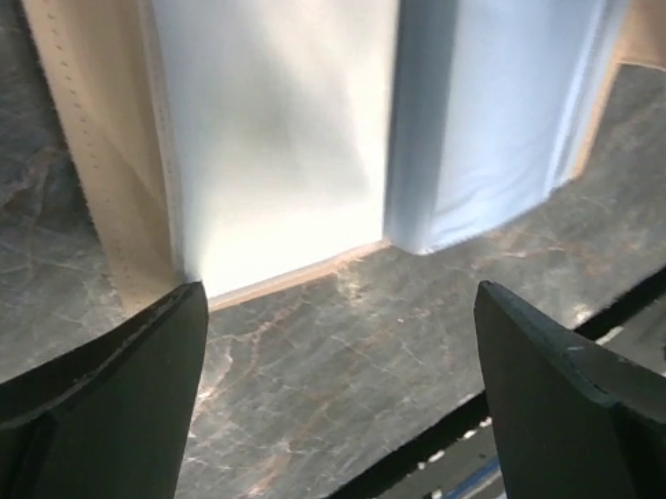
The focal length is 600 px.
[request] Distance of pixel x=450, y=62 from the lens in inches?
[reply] 5.4 in
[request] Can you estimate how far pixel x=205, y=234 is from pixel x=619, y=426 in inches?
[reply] 4.0 in
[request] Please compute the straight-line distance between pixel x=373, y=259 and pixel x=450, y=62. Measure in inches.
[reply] 2.9 in
